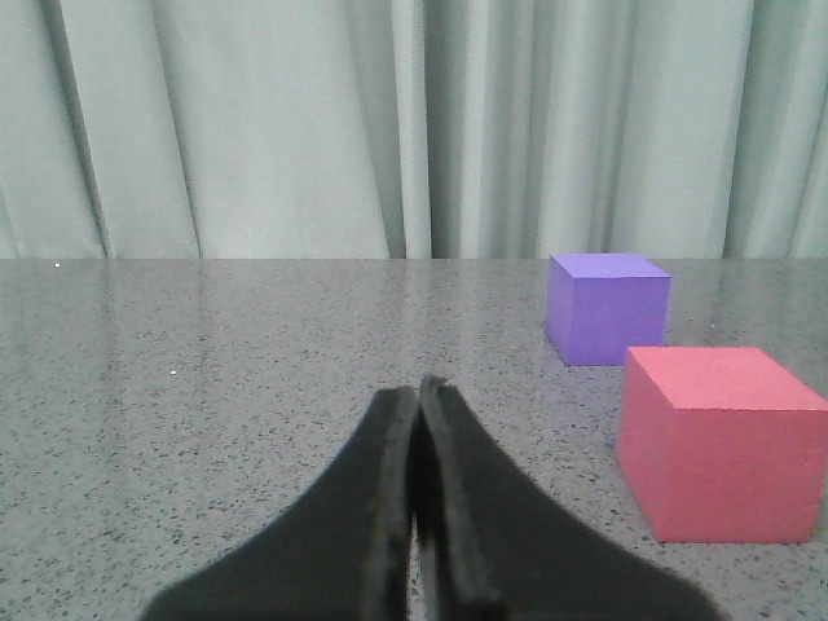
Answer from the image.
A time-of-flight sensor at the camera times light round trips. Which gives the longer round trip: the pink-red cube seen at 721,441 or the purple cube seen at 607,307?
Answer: the purple cube
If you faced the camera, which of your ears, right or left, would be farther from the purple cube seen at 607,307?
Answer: right
